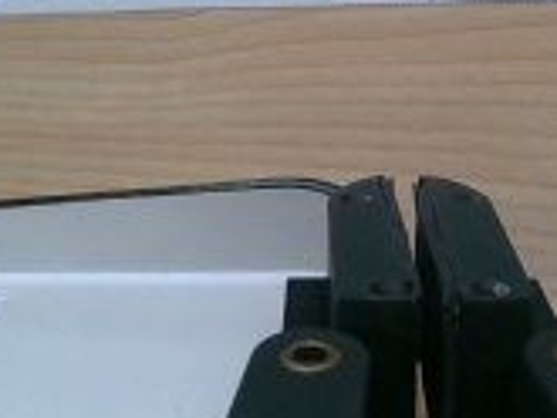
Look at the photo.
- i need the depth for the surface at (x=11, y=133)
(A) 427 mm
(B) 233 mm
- B
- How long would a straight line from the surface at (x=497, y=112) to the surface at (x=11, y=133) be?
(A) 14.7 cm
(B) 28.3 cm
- A
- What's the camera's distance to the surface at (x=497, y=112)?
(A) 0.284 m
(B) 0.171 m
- B
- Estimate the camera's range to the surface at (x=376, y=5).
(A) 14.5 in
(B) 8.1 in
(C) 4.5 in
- B
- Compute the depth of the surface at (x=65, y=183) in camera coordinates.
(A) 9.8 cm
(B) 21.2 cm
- B
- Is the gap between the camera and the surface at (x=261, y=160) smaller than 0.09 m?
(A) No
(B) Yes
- A
